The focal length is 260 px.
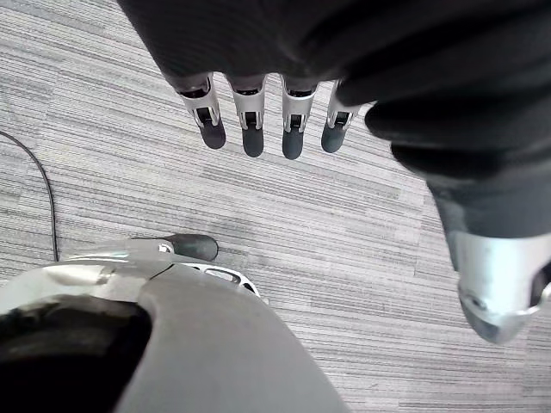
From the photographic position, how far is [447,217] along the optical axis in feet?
0.274

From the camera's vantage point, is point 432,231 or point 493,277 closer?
point 493,277

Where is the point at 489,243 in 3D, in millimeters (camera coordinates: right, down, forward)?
(61, 9, 77)

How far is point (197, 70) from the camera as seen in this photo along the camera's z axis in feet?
0.272

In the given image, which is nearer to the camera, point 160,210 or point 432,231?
point 160,210

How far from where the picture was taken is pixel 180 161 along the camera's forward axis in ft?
1.853

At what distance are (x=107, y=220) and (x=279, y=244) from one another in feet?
1.178

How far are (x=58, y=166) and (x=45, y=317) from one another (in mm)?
524

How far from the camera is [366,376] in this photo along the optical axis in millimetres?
649

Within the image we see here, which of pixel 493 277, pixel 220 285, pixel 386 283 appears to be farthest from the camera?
pixel 386 283

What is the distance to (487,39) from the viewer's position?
0.046m

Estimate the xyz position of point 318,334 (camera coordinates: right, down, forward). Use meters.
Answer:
(0.086, 0.290, 0.628)

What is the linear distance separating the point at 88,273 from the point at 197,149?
0.439 m

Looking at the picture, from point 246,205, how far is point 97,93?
374 millimetres

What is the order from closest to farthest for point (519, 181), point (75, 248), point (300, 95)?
1. point (519, 181)
2. point (300, 95)
3. point (75, 248)

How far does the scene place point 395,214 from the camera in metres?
0.704

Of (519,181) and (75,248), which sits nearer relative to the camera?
(519,181)

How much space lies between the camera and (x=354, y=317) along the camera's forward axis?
65.2cm

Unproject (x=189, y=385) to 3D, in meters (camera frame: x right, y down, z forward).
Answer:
(-0.029, 0.055, 0.083)

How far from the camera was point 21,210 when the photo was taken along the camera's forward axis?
1.605ft

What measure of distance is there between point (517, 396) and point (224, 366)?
1.131 m

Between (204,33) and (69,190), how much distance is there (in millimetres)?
596

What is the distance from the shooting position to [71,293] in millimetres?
158
